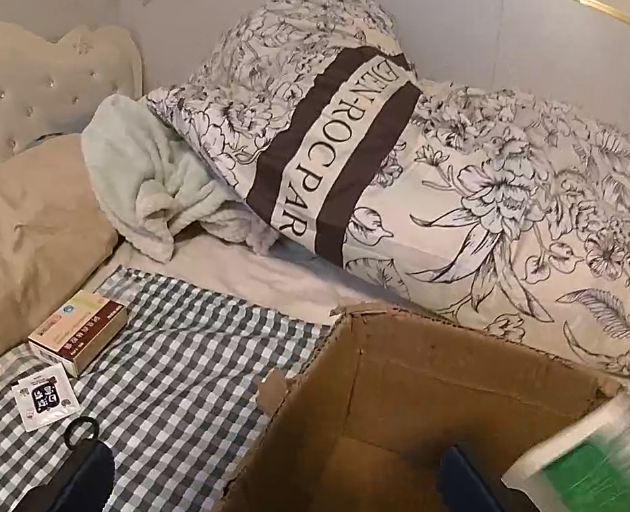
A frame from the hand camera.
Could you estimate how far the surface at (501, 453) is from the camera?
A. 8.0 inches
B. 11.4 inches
B
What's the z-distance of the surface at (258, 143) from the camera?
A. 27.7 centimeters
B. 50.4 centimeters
B
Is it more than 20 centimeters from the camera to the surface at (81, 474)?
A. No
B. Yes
A
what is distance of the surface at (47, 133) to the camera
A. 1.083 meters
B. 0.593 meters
A
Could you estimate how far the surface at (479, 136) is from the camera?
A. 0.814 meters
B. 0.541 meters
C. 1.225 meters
B
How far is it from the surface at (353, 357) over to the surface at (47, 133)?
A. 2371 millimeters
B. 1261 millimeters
B
